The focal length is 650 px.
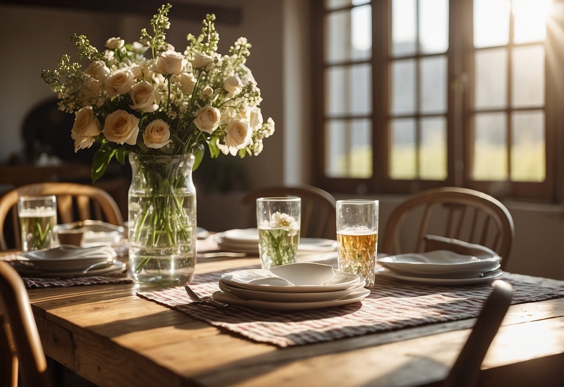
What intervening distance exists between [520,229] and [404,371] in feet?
8.77

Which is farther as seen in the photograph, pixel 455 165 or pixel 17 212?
pixel 455 165

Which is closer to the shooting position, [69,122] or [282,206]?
[282,206]

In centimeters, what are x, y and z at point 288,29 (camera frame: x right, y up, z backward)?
(5, 114, -448)

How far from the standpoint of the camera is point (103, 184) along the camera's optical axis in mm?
4281

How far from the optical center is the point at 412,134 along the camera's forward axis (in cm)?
404

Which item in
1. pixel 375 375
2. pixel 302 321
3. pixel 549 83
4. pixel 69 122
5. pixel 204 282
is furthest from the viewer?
pixel 69 122

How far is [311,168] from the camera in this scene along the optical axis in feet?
15.4

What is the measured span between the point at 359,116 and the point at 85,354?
3454mm

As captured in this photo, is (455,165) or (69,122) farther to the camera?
(69,122)

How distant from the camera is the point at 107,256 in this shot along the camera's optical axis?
1.59 metres

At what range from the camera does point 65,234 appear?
1806 mm

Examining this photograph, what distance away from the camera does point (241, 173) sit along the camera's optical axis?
486cm

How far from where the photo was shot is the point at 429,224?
12.2ft

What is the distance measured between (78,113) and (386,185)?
3036 mm

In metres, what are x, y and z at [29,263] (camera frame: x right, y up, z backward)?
(-0.62, -0.17, -1.58)

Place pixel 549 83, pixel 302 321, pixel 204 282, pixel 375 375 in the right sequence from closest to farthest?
pixel 375 375, pixel 302 321, pixel 204 282, pixel 549 83

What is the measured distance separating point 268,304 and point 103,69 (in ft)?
1.95

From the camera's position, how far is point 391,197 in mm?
4027

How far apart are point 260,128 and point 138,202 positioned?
33 cm

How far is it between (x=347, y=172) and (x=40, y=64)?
3884 millimetres

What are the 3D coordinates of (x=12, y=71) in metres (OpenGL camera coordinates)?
(-2.72, 1.23, -6.53)

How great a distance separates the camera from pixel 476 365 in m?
0.74
